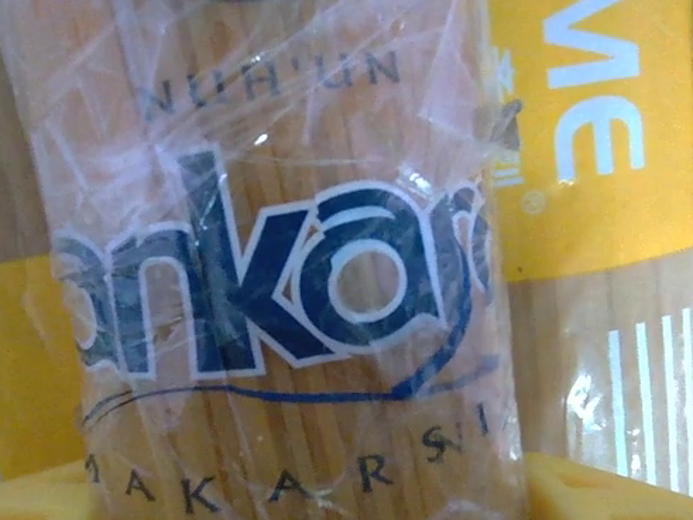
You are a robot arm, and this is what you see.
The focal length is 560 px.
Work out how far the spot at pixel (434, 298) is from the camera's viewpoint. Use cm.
6.1 cm
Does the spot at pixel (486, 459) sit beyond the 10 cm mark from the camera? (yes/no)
No
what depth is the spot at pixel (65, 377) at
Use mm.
84 mm
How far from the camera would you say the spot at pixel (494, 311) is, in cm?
6.5 cm
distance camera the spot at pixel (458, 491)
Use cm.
6.3 cm
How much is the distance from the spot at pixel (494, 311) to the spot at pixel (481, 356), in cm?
0.5 cm
